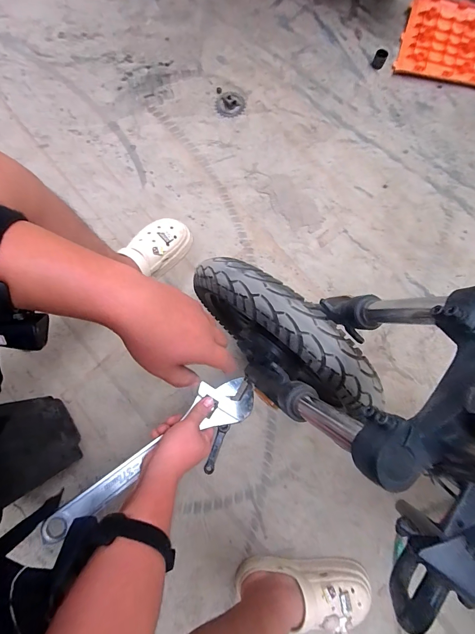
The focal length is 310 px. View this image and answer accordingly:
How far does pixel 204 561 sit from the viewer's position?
2.210 feet

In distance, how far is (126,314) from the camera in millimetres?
266

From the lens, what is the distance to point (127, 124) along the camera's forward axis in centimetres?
87.5

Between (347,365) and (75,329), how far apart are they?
0.647m

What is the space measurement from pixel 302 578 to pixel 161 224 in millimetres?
829

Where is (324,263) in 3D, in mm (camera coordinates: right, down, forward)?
(228, -141, 814)

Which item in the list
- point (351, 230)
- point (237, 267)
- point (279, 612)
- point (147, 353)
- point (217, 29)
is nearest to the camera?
point (147, 353)

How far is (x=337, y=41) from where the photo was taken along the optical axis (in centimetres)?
94.8

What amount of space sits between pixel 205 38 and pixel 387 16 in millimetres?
606

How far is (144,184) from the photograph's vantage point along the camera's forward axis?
2.771 feet

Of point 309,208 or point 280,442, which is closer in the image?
point 280,442

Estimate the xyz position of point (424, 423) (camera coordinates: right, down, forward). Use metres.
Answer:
(0.137, 0.077, 0.227)

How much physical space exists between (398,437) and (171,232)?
67.3 cm

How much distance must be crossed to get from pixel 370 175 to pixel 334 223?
0.587 feet

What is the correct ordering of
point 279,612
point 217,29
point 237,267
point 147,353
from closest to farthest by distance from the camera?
point 147,353
point 237,267
point 279,612
point 217,29

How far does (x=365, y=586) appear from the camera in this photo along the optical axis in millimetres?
622

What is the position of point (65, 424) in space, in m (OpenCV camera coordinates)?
(-0.380, 0.238, 0.690)

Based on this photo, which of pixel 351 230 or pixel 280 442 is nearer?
pixel 280 442

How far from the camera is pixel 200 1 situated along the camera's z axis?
3.202 ft

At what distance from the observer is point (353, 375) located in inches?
15.05

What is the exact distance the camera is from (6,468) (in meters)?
0.490

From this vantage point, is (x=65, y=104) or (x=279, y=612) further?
(x=65, y=104)

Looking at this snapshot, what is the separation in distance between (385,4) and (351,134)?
19.74 inches
